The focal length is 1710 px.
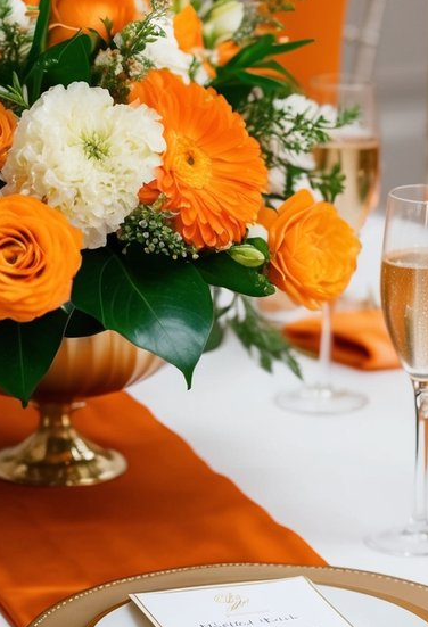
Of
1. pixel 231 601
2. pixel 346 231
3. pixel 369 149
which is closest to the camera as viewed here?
pixel 231 601

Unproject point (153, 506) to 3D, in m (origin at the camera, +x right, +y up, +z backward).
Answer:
(-0.05, -0.15, -1.36)

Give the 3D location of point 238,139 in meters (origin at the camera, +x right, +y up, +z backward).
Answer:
(0.02, 0.13, -1.26)

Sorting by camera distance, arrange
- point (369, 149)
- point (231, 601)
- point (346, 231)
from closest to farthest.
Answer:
1. point (231, 601)
2. point (346, 231)
3. point (369, 149)

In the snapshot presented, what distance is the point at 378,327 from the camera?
1744mm

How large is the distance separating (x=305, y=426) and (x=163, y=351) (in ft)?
1.19

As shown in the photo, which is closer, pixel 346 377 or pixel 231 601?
pixel 231 601

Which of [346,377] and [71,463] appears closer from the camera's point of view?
[71,463]

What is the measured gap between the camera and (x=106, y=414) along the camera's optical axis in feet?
5.11

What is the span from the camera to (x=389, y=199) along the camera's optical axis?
1262 mm

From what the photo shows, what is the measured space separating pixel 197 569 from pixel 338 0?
1.71 meters

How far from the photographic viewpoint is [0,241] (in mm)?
1146

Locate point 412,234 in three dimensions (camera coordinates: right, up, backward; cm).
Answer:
(14, 6, -125)

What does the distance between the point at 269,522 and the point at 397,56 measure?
392cm

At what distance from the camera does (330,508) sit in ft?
4.50

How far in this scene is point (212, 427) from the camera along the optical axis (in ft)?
5.06

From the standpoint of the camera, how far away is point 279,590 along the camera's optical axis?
44.7 inches

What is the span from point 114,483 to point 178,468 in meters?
0.06

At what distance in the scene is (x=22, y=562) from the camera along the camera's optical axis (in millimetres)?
1248

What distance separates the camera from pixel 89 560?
4.13 feet

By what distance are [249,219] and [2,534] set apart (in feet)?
1.00

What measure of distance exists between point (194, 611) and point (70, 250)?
0.25m
